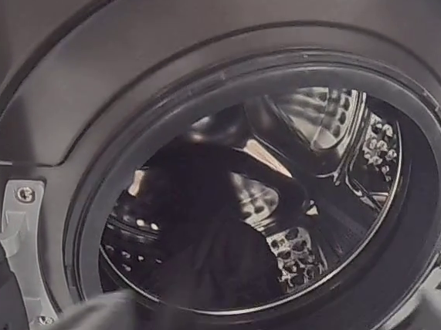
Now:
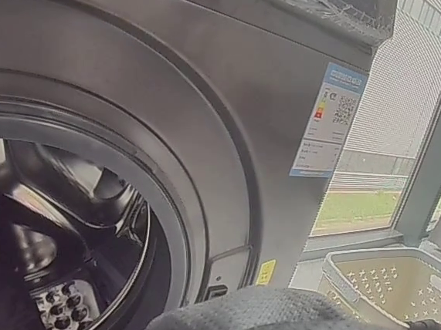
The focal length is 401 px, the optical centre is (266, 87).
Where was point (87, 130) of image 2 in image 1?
[386, 74]
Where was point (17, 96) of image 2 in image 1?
[327, 47]
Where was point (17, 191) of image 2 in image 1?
[248, 146]
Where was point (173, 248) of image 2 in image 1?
out of view
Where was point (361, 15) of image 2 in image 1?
out of view
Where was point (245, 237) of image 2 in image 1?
out of view
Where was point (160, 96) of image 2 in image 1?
out of view
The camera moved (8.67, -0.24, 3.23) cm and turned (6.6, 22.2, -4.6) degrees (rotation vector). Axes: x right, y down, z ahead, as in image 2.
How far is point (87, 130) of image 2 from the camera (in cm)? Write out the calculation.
Same point in image 1: (386, 74)
Lens distortion: too large to triangulate
Depth ~ 23.8 cm
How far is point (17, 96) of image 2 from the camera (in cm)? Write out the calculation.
Same point in image 1: (327, 47)
Lens distortion: too large to triangulate
Depth ~ 21.1 cm
